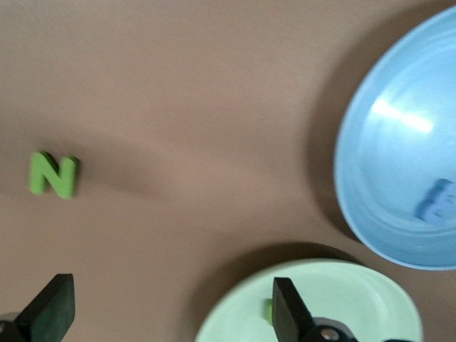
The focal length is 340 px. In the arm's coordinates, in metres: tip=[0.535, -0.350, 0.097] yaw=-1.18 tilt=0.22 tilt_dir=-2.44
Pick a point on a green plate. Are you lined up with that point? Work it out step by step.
Green plate: pixel (347, 292)
Spot straight below the gripper: (172, 207)
Error right in the picture ≈ 0.149 m
Error up in the picture ≈ -0.085 m
Picture right, in the arm's axes = (cos(yaw), sin(yaw)) = (cos(-1.18), sin(-1.18)) = (0.381, -0.925)
Picture up, in the arm's axes = (-sin(yaw), cos(yaw)) = (0.925, 0.381)
Move = error right × picture right + error up × picture up = 0.149 × (0.381, -0.925) + (-0.085) × (0.925, 0.381) = (-0.022, -0.170) m
Target = tip + move = (0.535, -0.350) + (-0.022, -0.170) = (0.513, -0.520) m
Length of the move = √((-0.022)² + (-0.170)²) = 0.171 m
Lined up (within 0.02 m)? 0.171 ≥ 0.02, so no
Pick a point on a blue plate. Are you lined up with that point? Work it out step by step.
Blue plate: pixel (404, 148)
Spot straight below the gripper: (172, 207)
Error right in the picture ≈ 0.177 m
Error up in the picture ≈ 0.044 m
Picture right, in the arm's axes = (cos(yaw), sin(yaw)) = (cos(-1.18), sin(-1.18)) = (0.381, -0.925)
Picture up, in the arm's axes = (-sin(yaw), cos(yaw)) = (0.925, 0.381)
Move = error right × picture right + error up × picture up = 0.177 × (0.381, -0.925) + 0.044 × (0.925, 0.381) = (0.108, -0.147) m
Target = tip + move = (0.535, -0.350) + (0.108, -0.147) = (0.643, -0.497) m
Length of the move = √(0.108² + (-0.147)²) = 0.182 m
Lined up (within 0.02 m)? 0.182 ≥ 0.02, so no
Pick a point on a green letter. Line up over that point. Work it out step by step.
Green letter: pixel (44, 171)
Spot straight below the gripper: (172, 207)
Error right in the picture ≈ -0.090 m
Error up in the picture ≈ 0.036 m
Picture right, in the arm's axes = (cos(yaw), sin(yaw)) = (cos(-1.18), sin(-1.18)) = (0.381, -0.925)
Picture up, in the arm's axes = (-sin(yaw), cos(yaw)) = (0.925, 0.381)
Move = error right × picture right + error up × picture up = -0.090 × (0.381, -0.925) + 0.036 × (0.925, 0.381) = (-0.001, 0.097) m
Target = tip + move = (0.535, -0.350) + (-0.001, 0.097) = (0.534, -0.253) m
Length of the move = √((-0.001)² + 0.097²) = 0.097 m
Lined up before the move (within 0.02 m)? 0.097 ≥ 0.02, so no
